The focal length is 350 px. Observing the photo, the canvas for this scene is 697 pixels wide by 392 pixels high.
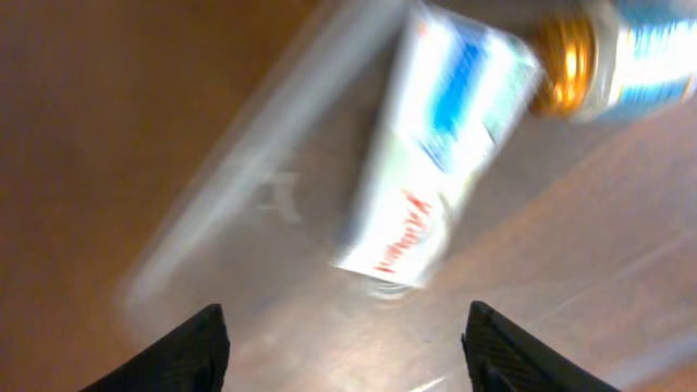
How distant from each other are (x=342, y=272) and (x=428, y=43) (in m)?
0.145

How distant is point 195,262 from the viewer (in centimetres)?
23.5

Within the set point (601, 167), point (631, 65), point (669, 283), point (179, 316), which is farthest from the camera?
point (179, 316)

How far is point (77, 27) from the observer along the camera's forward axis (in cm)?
18.4

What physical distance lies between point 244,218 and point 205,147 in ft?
0.156

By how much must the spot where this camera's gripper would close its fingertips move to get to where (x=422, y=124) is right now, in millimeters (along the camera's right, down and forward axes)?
(30, -63, 46)

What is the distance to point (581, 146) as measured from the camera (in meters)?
0.175

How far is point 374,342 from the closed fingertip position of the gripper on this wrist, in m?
0.163

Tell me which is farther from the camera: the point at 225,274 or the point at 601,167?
the point at 225,274

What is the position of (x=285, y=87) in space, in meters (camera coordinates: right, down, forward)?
(-0.033, -0.057, 0.183)

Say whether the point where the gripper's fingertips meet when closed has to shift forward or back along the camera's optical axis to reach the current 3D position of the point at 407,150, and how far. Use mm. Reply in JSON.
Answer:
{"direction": "forward", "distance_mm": 52}

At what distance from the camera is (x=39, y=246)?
0.248m

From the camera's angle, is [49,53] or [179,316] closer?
[49,53]

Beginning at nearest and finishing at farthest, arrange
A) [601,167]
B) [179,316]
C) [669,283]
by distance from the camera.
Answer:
[601,167] → [669,283] → [179,316]

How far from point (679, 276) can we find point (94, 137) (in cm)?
34.6

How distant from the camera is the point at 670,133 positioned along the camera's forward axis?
0.168 meters

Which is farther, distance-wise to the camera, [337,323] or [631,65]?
[337,323]

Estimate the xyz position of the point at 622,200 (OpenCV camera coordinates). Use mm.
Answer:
(143, 2, 183)

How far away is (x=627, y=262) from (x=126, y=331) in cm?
34.4

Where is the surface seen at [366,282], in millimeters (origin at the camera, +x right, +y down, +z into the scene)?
(11, 54, 224)

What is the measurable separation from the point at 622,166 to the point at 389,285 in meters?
0.141

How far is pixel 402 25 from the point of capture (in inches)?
6.45

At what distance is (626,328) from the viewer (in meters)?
0.214

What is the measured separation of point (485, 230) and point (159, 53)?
0.657ft

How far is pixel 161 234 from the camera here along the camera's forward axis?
230mm

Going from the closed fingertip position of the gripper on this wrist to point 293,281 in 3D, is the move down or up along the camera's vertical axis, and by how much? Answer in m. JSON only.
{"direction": "down", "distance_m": 0.021}

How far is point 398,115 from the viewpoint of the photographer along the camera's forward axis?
0.470ft
